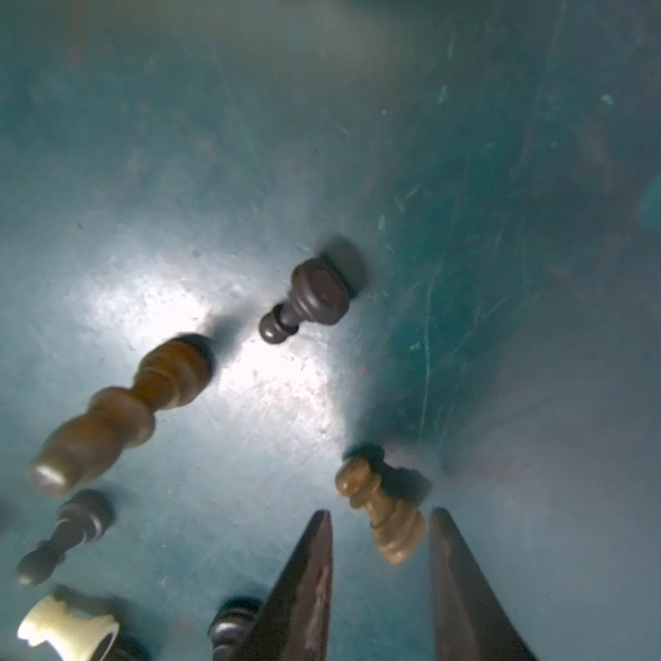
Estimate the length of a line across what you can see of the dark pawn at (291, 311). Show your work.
Physical size ≈ 2.6 cm
Opposite edges: (259, 333), (344, 276)
Apparent size = √((344 - 259)² + (333 - 276)²) = 102 px
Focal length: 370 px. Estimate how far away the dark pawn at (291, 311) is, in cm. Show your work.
Distance from the camera = focal length × physical size / apparent size = 370 × 2.6 / 102 = 9.4 cm
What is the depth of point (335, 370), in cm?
10.7
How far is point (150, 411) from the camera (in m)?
0.09
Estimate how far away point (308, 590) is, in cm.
6.8
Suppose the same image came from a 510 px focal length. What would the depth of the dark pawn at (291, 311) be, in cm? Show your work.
Distance from the camera = focal length × physical size / apparent size = 510 × 2.6 / 102 = 13.0 cm
